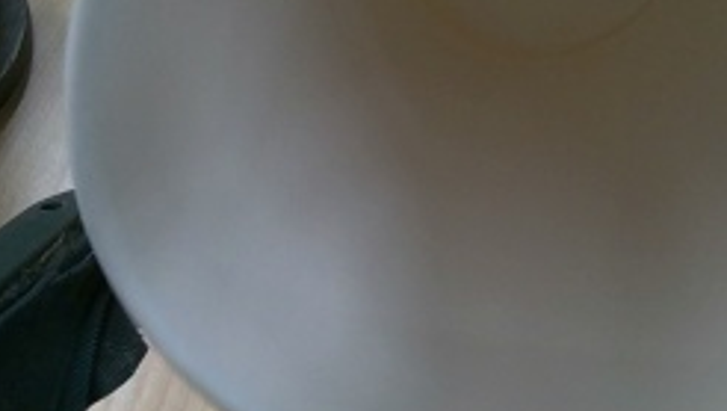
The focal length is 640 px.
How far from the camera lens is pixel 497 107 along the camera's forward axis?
0.359ft

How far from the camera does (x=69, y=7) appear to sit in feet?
0.730

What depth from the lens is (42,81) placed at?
0.681ft

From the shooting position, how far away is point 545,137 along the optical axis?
0.346 ft

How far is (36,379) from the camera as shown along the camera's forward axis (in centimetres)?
7.2

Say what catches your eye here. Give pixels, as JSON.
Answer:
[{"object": "empty cup", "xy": [562, 205]}]

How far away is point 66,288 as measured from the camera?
2.97 inches

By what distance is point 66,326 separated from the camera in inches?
2.98
